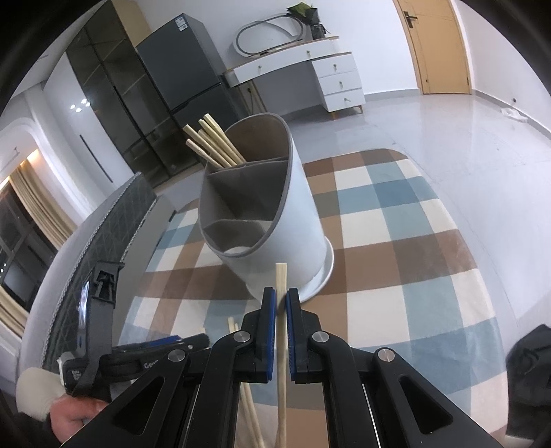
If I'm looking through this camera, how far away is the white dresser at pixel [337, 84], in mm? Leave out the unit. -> 1290
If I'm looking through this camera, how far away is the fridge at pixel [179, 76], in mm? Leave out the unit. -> 1117
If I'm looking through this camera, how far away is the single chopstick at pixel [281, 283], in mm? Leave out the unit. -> 125
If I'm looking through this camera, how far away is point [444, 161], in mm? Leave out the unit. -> 782
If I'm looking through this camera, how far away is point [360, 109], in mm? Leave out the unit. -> 1488
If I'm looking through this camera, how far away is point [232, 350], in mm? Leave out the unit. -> 68
